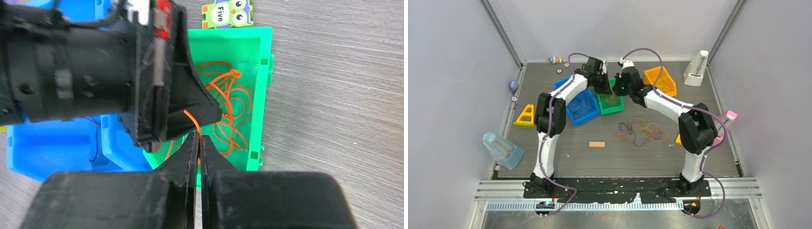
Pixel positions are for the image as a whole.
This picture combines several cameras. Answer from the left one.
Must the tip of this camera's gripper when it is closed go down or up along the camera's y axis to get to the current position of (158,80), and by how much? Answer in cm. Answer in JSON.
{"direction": "up", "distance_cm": 3.8}

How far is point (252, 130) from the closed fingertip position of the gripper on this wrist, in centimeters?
6.8

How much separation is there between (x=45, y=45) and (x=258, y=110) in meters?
0.17

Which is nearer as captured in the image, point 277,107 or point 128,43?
point 128,43

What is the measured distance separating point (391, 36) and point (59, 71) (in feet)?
1.06

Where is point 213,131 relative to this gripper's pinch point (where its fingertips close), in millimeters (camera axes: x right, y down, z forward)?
(17, 5, 130)

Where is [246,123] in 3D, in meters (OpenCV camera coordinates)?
(0.056, 0.010, 0.266)

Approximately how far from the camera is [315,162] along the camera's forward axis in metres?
0.24

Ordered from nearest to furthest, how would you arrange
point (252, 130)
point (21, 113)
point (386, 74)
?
point (21, 113)
point (252, 130)
point (386, 74)

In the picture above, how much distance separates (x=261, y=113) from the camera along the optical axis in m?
0.20

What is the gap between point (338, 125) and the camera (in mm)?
240

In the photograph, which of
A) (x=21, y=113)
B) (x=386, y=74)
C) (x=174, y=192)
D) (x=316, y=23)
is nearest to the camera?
(x=174, y=192)

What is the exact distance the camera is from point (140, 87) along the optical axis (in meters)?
0.12

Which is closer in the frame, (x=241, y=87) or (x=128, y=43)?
(x=128, y=43)

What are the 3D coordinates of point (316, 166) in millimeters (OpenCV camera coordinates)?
(134, 60, 242)

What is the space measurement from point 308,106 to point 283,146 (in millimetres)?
57

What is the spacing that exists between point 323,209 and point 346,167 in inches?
9.96

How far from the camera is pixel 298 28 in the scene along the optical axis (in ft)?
0.87

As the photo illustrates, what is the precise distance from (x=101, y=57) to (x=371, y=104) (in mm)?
276

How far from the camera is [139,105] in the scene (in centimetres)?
12.5

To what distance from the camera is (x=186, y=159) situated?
0.10 m

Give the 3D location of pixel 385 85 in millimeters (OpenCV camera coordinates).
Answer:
(205, -33, 230)

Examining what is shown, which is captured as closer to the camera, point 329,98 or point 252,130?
point 252,130

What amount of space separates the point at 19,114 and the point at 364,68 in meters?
0.32

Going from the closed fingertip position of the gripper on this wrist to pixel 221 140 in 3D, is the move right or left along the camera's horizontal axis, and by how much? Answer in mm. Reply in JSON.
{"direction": "right", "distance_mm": 27}

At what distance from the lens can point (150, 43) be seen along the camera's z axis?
0.374 feet

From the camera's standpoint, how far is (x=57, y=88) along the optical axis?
0.10 meters
